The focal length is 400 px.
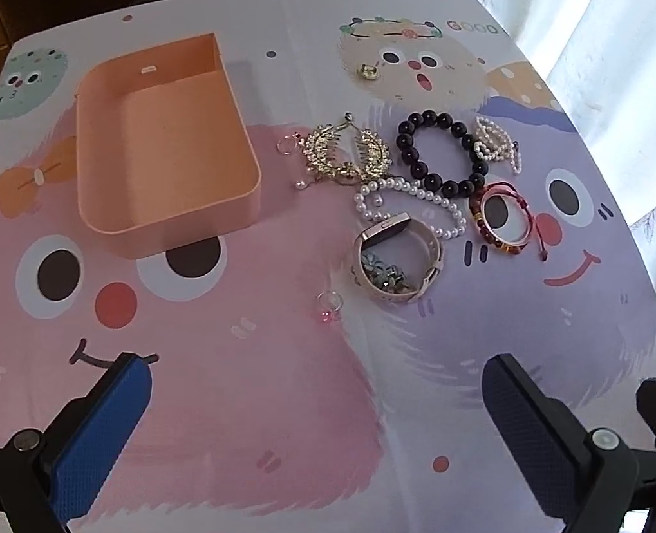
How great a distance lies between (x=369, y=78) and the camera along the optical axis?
1.211 ft

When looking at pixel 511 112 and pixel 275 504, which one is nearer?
pixel 275 504

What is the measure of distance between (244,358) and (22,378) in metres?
0.179

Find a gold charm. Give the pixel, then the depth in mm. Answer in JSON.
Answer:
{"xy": [367, 72], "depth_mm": 367}

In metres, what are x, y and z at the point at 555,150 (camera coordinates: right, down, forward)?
(0.255, -0.124, 0.375)

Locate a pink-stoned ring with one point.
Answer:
[328, 307]

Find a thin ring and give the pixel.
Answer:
[286, 144]

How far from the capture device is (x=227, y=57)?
0.357 meters

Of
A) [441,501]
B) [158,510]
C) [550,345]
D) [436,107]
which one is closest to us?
[158,510]

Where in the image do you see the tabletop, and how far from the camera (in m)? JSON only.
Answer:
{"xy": [232, 410], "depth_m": 0.247}

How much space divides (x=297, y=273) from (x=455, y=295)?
123 mm

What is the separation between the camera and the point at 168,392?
9.63 inches

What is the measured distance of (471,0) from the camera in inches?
18.65

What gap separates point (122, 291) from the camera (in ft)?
0.864

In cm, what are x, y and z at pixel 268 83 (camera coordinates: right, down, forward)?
(-5.8, -17.6, 35.0)

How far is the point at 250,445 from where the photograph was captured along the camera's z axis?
0.241 metres

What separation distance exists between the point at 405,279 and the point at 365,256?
3.5 cm

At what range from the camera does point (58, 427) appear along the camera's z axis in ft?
0.230

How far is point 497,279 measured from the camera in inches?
12.13

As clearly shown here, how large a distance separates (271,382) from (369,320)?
3.23 inches

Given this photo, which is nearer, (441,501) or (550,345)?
(441,501)
